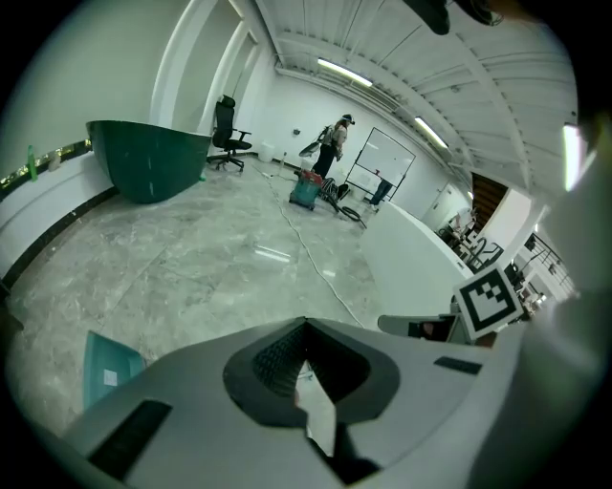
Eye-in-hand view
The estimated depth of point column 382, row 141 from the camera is 2.35 m.
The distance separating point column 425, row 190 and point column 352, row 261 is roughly 5.33 m.
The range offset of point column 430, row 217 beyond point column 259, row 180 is 2.34 m.
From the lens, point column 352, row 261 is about 1.28 m away.
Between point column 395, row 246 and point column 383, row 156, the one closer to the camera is point column 395, row 246.
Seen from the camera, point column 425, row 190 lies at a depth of 4.11 m.
